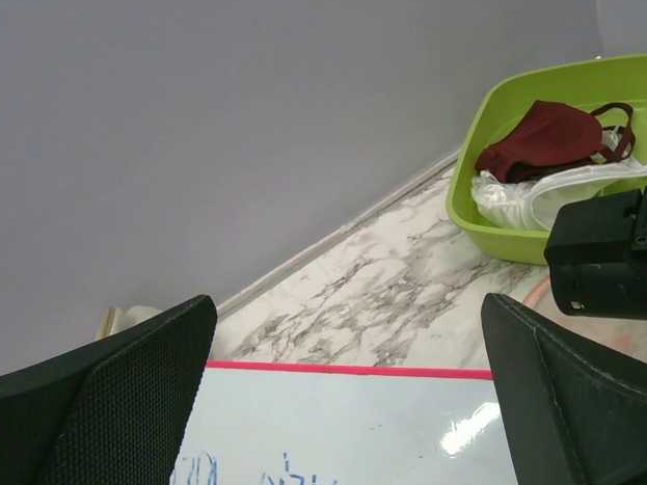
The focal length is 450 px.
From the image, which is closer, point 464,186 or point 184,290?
point 464,186

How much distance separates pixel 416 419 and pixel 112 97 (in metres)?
0.489

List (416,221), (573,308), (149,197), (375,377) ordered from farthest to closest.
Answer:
(416,221) > (149,197) > (375,377) > (573,308)

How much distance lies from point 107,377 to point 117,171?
0.551 metres

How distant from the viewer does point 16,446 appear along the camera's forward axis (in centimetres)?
7.0

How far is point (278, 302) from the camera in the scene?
673 millimetres

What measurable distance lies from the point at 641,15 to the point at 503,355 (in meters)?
0.805

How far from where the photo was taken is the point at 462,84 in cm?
70.6

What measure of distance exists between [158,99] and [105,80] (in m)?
0.057

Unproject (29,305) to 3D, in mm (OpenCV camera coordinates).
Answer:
(-384, 84, 630)

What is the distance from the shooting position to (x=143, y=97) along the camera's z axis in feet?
1.834

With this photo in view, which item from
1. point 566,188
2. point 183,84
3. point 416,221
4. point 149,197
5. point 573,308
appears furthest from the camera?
point 416,221

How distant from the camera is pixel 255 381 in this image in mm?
363

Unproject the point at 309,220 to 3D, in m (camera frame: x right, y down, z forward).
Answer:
(-0.019, -0.034, 0.720)

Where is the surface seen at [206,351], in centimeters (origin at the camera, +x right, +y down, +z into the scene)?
(-3.6, 3.4, 14.5)

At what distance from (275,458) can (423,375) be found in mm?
130

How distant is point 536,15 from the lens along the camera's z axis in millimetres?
694

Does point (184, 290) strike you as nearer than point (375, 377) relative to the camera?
No

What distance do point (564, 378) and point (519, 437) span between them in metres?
0.036

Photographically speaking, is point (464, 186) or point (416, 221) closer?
point (464, 186)

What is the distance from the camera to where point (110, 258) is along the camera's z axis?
63.7 cm

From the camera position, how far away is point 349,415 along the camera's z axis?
0.319 meters

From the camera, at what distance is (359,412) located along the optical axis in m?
0.316
